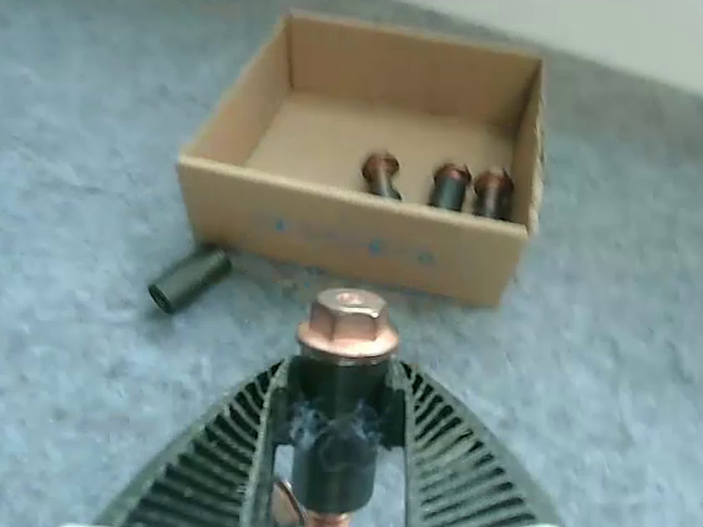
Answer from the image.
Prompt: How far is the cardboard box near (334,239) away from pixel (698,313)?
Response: 175 millimeters

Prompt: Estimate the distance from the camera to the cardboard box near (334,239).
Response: 253 millimeters

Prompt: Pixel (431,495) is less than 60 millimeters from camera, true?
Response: No

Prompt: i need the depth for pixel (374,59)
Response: 329 millimeters

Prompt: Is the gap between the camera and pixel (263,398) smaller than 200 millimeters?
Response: Yes

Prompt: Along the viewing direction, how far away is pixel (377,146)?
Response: 332 millimeters

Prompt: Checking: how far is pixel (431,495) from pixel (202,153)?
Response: 217 millimeters

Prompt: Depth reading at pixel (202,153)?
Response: 266 millimeters

